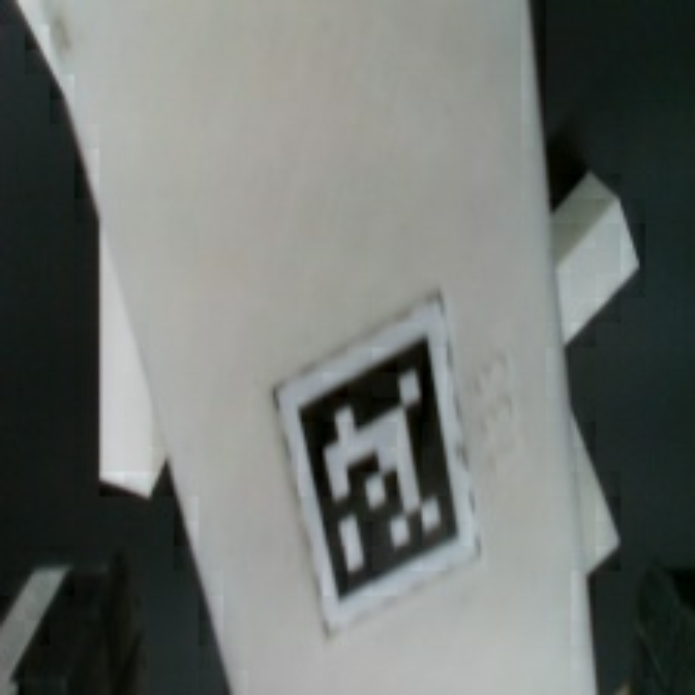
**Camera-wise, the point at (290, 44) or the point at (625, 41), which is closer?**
point at (290, 44)

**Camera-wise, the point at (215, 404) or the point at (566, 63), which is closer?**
point at (215, 404)

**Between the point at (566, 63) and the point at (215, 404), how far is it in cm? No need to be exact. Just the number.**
20

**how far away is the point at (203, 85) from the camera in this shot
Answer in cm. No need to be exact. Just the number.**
6

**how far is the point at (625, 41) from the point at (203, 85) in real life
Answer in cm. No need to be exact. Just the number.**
22

